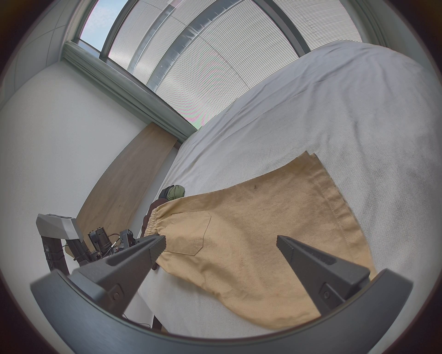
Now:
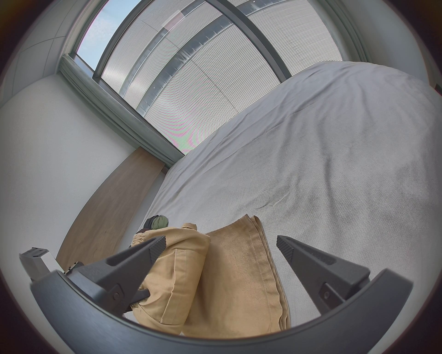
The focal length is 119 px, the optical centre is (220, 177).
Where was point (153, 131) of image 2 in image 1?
[165, 105]
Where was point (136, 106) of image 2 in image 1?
[145, 83]
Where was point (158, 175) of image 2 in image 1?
[171, 150]
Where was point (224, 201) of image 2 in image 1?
[248, 163]
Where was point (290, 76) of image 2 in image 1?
[309, 51]
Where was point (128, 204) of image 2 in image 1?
[142, 178]
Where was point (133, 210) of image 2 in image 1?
[147, 184]
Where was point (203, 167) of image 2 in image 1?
[221, 136]
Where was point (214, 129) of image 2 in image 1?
[228, 103]
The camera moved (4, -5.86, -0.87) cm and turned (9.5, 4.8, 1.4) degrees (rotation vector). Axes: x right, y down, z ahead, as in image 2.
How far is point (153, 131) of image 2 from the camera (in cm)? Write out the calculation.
Match in image 1: (165, 105)
Lens distortion: too large to triangulate
Depth by eye ≈ 118.6 cm
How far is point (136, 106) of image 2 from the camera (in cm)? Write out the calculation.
Match in image 1: (145, 83)
Lens distortion: too large to triangulate
Depth by eye ≈ 108.8 cm
